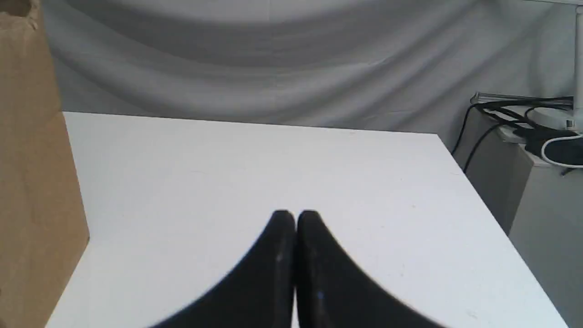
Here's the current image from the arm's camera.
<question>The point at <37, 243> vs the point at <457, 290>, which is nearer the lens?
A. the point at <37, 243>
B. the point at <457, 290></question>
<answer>A</answer>
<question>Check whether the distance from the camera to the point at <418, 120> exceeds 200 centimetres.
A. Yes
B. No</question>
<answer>B</answer>
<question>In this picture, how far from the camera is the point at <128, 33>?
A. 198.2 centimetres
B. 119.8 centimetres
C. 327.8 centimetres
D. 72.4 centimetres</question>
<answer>B</answer>
